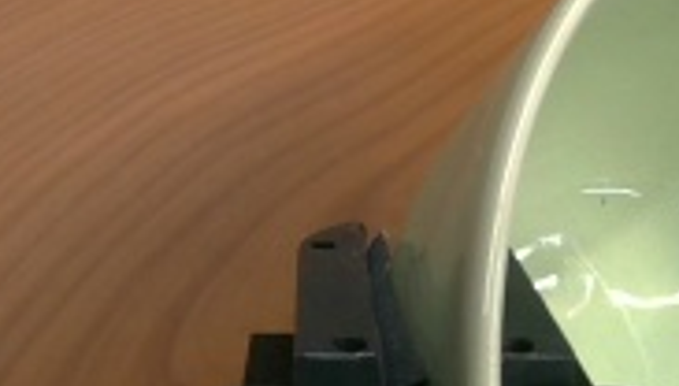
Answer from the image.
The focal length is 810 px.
Give me the depth of the spot at column 569, row 283. Use centimeters.
17.4 cm
Give me the depth of the tray at column 72, row 87. Use centimeters.
17.7 cm
From the tray at column 72, row 87, how far is the spot at column 317, row 272 in centimeters?
10.1 cm
what is distance of the spot at column 68, row 42 to the camera
Use centimeters.
18.0 cm
Is the spot at column 317, row 272 at a shallower depth than the spot at column 157, row 5?
Yes
In this photo, does the spot at column 666, row 235 lie less than 7.9 cm from the point the shot was taken from?
No
Taking depth into account, what's the distance between the spot at column 68, row 42 and the spot at column 157, row 5 in centimeters?
2.3 cm
Estimate how far from the lens the spot at column 83, row 373 is. Use centimeters.
15.6 cm
